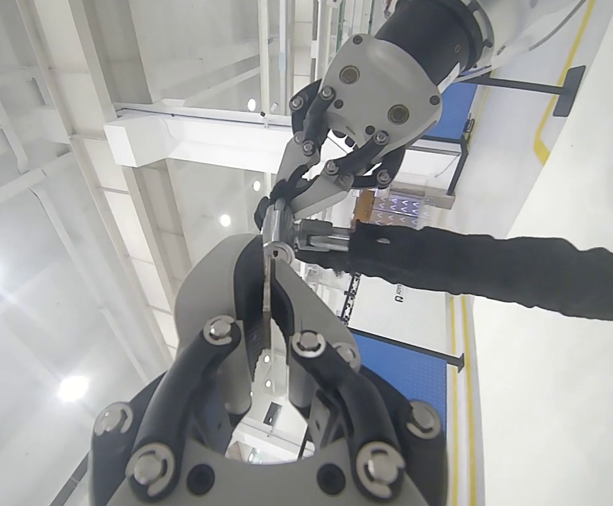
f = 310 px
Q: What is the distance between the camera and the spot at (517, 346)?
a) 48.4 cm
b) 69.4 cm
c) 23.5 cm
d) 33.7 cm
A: a)
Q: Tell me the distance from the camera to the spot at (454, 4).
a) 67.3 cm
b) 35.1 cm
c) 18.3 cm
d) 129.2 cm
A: c)
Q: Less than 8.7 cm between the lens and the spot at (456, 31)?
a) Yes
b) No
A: b)
